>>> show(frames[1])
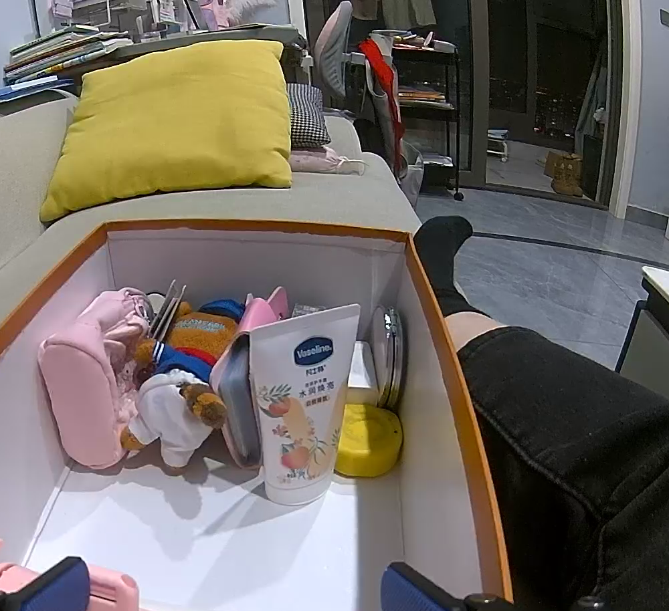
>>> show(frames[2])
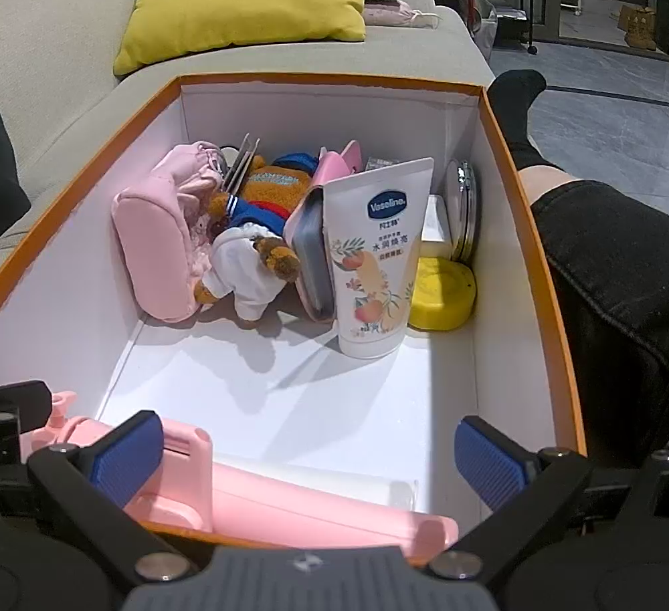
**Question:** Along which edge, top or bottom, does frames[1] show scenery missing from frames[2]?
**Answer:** top

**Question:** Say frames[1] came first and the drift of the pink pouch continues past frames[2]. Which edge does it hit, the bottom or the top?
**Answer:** the top

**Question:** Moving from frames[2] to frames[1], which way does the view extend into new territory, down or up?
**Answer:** up

